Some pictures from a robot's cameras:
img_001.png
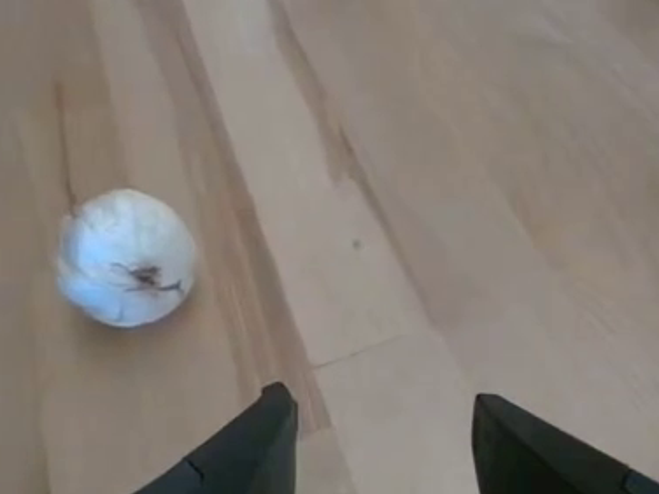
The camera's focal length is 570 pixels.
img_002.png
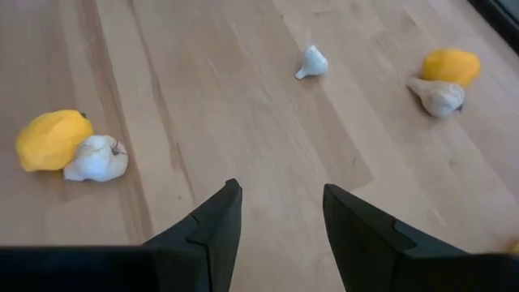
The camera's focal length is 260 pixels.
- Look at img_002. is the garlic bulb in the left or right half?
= left
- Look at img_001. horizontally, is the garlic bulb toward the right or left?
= left
